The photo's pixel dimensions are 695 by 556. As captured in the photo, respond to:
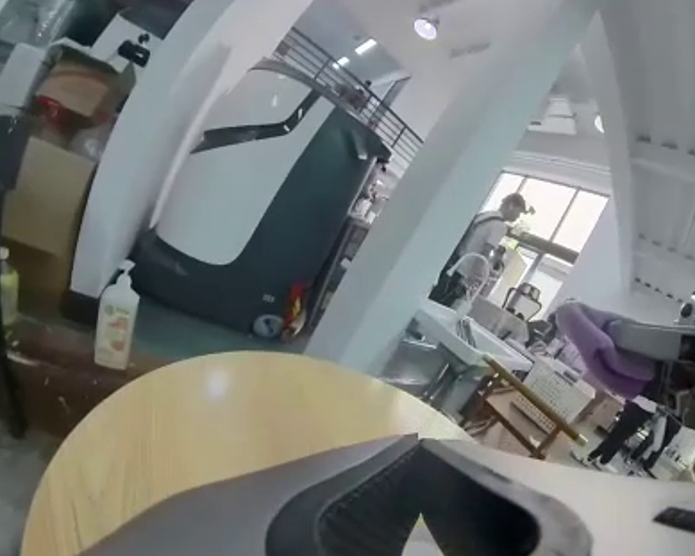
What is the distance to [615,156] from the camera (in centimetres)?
141.2

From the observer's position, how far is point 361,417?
35.2 cm

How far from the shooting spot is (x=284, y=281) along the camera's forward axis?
1.128 m

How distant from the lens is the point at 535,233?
5.232m

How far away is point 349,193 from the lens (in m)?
1.131

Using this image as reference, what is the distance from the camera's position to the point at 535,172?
17.152ft

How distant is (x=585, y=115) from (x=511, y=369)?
595.7 cm

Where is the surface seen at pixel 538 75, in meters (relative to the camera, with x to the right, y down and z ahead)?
(0.646, -0.780, 0.710)

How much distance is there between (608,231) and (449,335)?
5.584m

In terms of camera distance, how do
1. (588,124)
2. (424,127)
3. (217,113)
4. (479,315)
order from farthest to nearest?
(424,127)
(588,124)
(479,315)
(217,113)

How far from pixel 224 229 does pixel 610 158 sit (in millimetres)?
2730

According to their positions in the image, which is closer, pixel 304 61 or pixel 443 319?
pixel 443 319

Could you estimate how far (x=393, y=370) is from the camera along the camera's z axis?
3.463ft

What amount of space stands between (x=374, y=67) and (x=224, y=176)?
6.227 metres

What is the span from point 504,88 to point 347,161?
0.632 metres

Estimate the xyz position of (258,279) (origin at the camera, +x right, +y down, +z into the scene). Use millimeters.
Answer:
(-350, 5, 1082)

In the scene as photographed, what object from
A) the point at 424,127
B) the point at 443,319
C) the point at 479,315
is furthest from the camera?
the point at 424,127

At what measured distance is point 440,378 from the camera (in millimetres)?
837

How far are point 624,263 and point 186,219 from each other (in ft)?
16.013

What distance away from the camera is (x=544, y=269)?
4.836m

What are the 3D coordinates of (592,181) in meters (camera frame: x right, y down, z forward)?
(5.070, -2.254, 4.128)

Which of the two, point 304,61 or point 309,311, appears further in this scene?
point 304,61

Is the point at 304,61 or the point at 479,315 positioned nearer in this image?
the point at 479,315
